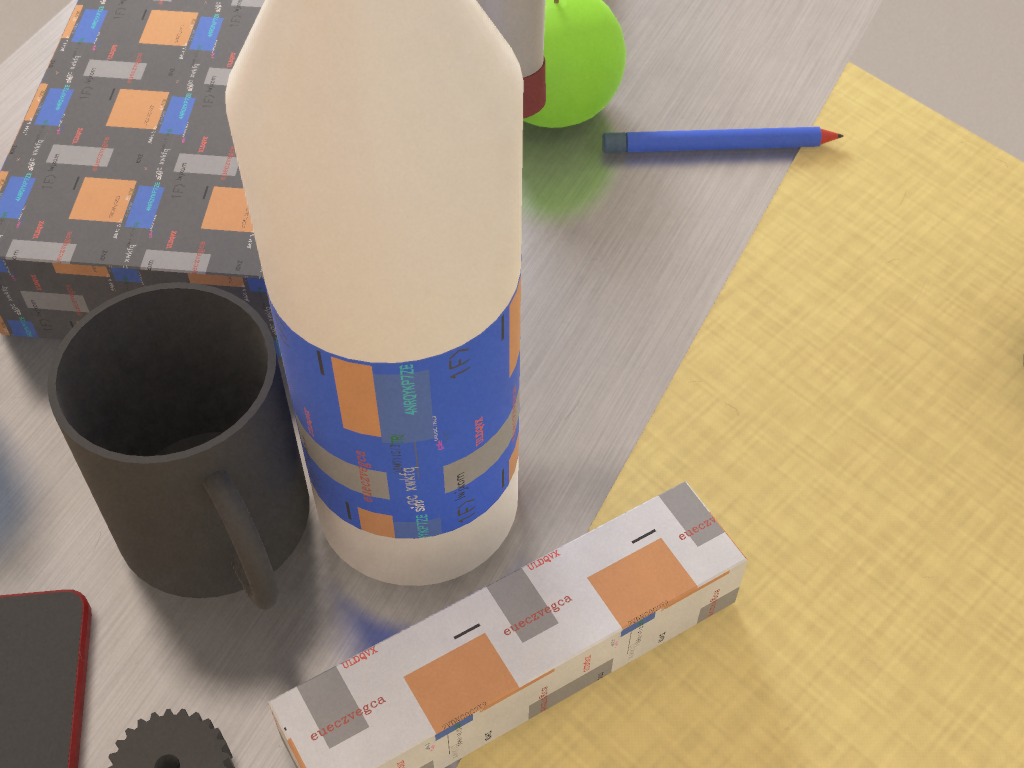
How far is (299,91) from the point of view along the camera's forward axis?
35.7 cm

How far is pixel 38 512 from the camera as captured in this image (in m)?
0.574

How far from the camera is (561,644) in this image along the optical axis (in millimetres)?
497

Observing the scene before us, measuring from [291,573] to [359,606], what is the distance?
33 mm

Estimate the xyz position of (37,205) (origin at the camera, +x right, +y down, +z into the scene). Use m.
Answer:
(-0.216, -0.081, 0.602)

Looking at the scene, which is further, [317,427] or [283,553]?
[283,553]

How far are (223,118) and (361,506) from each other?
9.11 inches

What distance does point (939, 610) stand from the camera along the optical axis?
0.548m

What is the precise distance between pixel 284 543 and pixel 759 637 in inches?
7.86

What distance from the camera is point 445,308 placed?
0.413 metres

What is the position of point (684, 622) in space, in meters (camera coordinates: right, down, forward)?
(0.070, 0.096, 0.533)

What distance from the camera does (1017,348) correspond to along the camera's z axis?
629 mm

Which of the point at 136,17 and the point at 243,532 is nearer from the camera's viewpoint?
the point at 243,532

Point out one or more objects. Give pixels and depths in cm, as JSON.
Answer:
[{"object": "mug", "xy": [175, 400], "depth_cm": 56.9}]

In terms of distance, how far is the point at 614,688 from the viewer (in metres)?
0.527

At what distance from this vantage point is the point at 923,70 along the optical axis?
7.072ft

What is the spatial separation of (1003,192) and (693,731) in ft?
1.134

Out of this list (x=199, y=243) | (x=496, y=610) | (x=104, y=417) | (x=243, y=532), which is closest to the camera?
(x=243, y=532)
